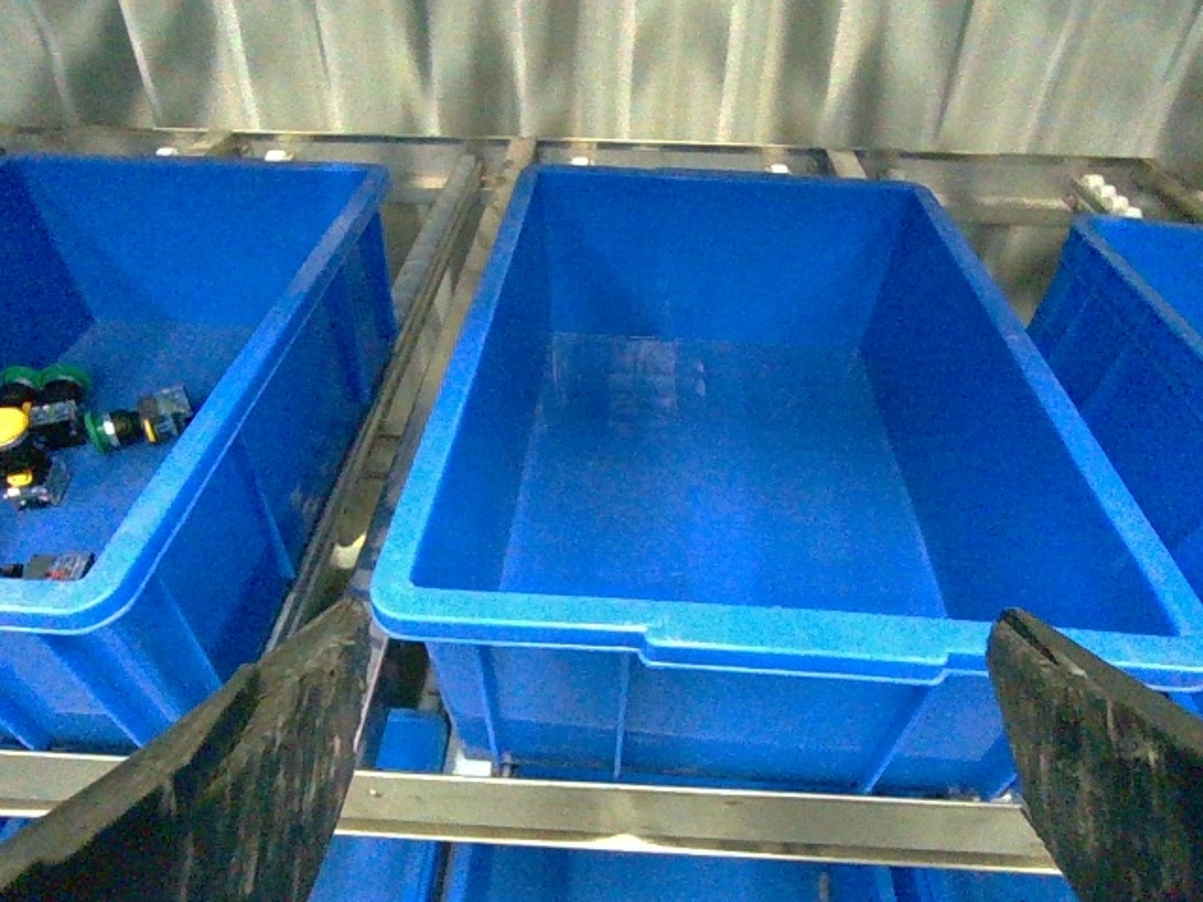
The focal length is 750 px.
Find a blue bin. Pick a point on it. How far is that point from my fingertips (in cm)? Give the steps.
Where the fingertips would meet: pixel (665, 616), depth ≈ 10.2 cm
Blue bin: pixel (754, 451), depth ≈ 65.0 cm
Ahead = object depth - fingertip depth = 65.0 - 10.2 = 54.8 cm
Right of the fingertips ≈ 12.5 cm
Down from the fingertips ≈ -2.7 cm
Distance = √(ahead² + right² + down²) = √(54.8² + 12.5² + (-2.7)²) = 56.3 cm
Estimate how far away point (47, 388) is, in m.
0.64
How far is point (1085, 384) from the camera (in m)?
0.62
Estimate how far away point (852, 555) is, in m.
0.56
